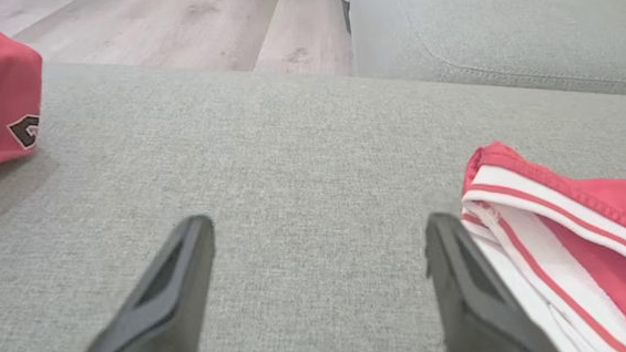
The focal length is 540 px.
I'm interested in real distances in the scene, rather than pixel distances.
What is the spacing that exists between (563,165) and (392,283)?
0.485 ft

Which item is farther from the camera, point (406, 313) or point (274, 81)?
point (274, 81)

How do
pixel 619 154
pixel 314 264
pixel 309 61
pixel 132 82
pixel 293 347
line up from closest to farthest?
pixel 293 347
pixel 314 264
pixel 619 154
pixel 132 82
pixel 309 61

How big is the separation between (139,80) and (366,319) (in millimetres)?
289

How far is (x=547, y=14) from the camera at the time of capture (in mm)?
720

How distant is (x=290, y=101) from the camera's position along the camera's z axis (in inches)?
14.90

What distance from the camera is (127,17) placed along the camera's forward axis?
5.896ft

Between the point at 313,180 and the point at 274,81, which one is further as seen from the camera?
the point at 274,81

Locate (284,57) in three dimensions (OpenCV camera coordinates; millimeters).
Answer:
(-83, -343, 1573)

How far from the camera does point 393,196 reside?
0.899 ft

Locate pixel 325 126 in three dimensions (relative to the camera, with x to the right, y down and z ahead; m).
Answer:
(0.008, -0.031, 0.341)

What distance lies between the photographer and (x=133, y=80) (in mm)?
415

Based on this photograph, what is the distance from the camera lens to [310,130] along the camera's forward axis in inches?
13.25

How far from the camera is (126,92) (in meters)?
0.383

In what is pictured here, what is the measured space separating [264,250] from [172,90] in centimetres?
19.9

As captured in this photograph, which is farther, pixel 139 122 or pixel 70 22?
pixel 70 22

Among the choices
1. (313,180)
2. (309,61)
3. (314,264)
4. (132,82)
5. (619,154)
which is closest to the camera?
(314,264)

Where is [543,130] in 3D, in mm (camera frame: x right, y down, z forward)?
(151, -30, 355)

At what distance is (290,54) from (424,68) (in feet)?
3.233

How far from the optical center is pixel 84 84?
398 mm

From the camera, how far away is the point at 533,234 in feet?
0.687

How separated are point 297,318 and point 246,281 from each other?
2.8 centimetres

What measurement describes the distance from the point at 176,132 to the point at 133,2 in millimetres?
1840
